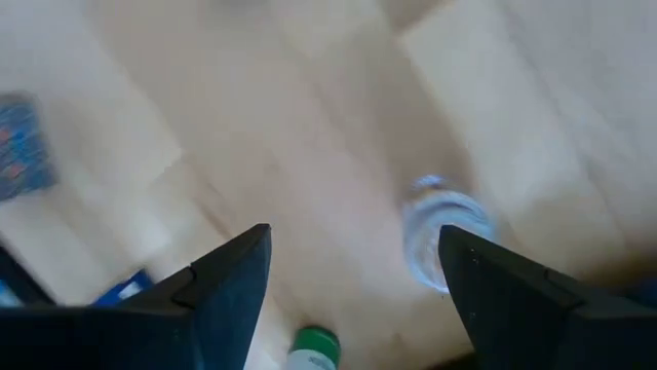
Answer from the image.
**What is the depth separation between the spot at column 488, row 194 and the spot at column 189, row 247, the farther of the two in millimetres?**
47

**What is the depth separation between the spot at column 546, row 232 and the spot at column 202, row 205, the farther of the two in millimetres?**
35

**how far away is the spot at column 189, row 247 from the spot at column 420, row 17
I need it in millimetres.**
201

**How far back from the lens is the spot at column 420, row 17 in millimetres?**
164

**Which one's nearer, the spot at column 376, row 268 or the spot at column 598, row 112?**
spot at column 598, row 112

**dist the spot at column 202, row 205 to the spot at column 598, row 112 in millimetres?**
228

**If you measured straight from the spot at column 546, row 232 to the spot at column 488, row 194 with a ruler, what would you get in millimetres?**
39

